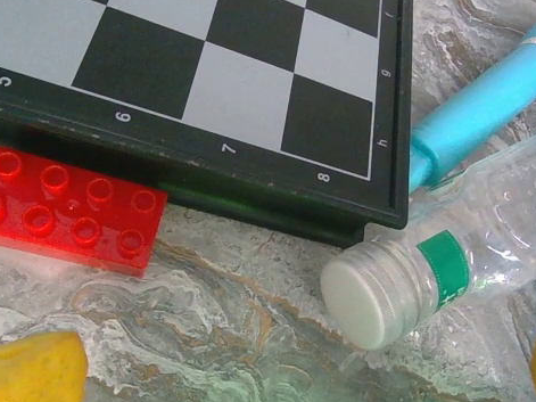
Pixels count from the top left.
Report the depth value at the red toy brick at (62,210). No need to be exact. Tell me briefly.
Estimated at 159 millimeters.
If the gripper were to line up with the red toy brick at (62,210), would it shift left or right? Tell me briefly.
Left for the red toy brick at (62,210).
